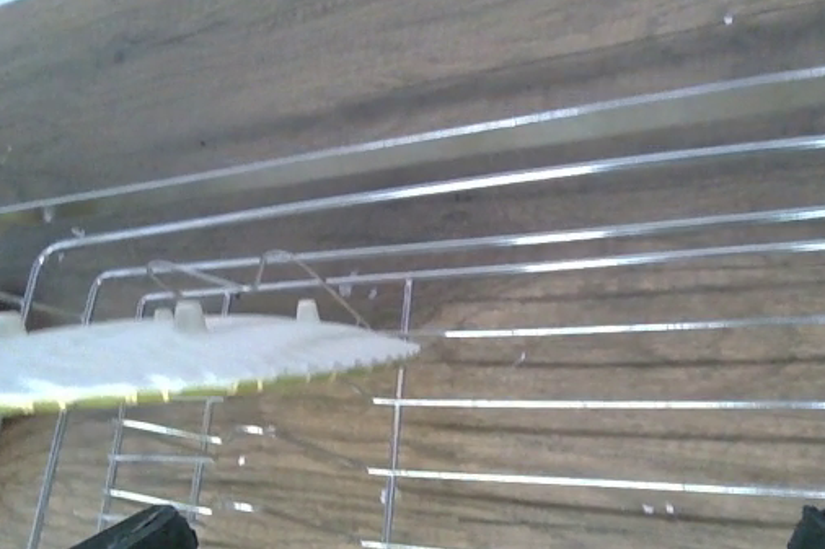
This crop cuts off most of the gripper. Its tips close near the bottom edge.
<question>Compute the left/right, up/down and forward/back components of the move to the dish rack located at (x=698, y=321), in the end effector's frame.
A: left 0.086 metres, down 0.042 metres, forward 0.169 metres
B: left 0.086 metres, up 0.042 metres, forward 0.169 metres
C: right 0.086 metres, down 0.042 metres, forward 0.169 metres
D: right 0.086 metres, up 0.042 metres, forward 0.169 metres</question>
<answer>C</answer>
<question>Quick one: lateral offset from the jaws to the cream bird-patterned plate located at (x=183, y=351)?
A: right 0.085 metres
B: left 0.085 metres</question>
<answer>B</answer>
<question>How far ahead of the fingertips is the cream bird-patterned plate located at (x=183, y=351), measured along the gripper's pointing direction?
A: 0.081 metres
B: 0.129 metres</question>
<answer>A</answer>
